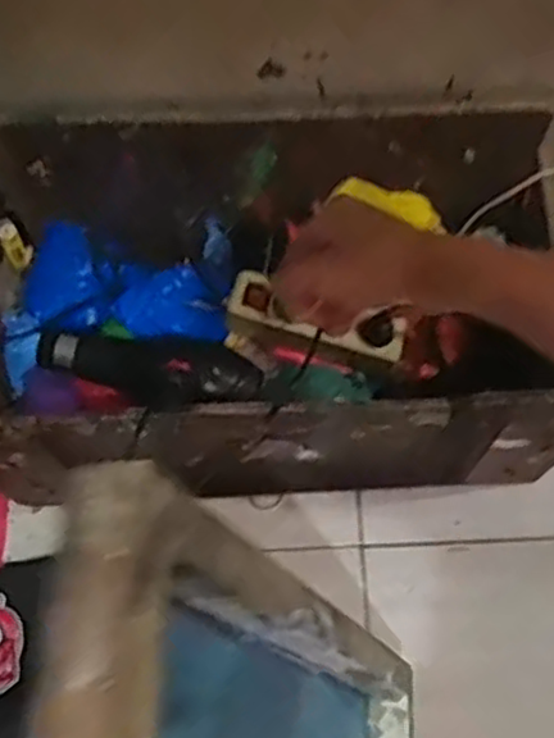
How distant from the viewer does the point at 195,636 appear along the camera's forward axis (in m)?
0.418

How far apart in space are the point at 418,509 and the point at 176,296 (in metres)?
0.341

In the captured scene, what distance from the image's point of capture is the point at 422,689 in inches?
32.70

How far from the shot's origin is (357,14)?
711 mm

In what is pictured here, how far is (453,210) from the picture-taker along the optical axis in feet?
2.932

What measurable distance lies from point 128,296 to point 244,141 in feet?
0.665

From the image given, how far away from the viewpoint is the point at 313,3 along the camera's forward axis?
2.300 ft

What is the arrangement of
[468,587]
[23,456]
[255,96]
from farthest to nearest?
[468,587] > [255,96] > [23,456]

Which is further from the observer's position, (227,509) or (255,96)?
(227,509)

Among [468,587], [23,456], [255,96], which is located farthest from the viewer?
[468,587]

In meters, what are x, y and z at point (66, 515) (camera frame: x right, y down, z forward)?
(-0.223, 0.156, 0.887)

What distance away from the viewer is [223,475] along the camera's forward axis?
89.4cm

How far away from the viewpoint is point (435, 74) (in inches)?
30.18

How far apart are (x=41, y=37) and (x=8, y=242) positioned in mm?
269

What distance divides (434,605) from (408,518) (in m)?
0.093

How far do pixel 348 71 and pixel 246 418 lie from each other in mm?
329

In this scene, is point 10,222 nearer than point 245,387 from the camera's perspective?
No

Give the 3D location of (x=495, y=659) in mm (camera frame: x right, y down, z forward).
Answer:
(225, 299, 846)

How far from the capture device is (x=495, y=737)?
82.1cm

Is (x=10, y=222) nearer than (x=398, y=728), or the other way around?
(x=398, y=728)

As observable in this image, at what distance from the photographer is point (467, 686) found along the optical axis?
2.747 feet

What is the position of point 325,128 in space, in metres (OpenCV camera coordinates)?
(0.046, -0.226, 0.795)

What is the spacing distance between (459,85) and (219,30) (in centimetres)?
22.4
